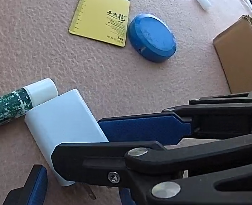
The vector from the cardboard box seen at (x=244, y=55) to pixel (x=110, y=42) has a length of 16.7 cm.
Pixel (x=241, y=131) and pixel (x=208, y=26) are 22.9 cm apart.
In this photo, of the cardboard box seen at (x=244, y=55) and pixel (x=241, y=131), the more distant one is the cardboard box seen at (x=244, y=55).
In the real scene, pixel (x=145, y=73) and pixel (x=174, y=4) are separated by 13.5 cm, point to point.
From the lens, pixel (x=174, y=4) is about 26.4 cm away.
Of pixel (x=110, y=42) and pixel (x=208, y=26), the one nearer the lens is pixel (x=110, y=42).
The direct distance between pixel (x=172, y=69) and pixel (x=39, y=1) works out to 13.6 cm.
